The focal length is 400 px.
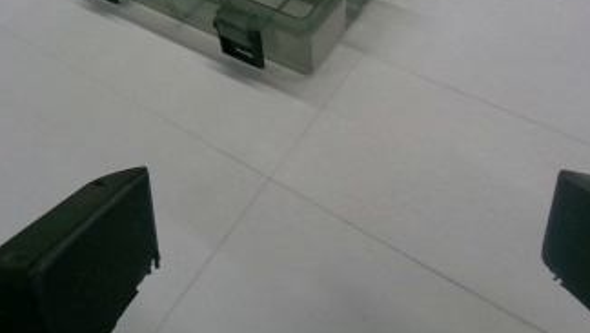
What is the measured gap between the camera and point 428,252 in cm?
16.8

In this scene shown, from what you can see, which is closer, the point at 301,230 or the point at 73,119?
the point at 301,230

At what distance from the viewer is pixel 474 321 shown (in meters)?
0.154

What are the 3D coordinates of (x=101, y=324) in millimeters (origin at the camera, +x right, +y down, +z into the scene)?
(-34, 28, 71)

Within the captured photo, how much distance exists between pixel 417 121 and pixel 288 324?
11.6cm

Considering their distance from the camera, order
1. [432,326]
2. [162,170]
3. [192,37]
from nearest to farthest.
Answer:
1. [432,326]
2. [162,170]
3. [192,37]

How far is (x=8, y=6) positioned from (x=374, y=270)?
29.8 cm

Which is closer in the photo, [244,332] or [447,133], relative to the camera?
[244,332]

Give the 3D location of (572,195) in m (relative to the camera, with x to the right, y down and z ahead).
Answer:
(0.058, 0.006, 0.080)

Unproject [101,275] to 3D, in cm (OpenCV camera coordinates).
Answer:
(-3.4, 1.9, 7.1)

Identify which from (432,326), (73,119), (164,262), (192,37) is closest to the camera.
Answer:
(432,326)

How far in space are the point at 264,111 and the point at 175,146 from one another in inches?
1.95

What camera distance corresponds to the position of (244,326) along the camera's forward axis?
0.533ft

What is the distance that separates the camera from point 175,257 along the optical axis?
18.0 centimetres

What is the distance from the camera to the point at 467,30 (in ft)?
0.739

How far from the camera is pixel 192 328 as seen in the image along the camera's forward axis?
6.47 inches

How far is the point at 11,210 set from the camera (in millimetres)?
200

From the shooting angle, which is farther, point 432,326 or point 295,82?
point 295,82

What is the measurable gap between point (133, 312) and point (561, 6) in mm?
282

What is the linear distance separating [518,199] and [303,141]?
0.104 meters

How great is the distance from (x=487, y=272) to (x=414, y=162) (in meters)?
0.058

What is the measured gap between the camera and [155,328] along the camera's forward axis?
16.6cm

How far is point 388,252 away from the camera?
17.0 centimetres
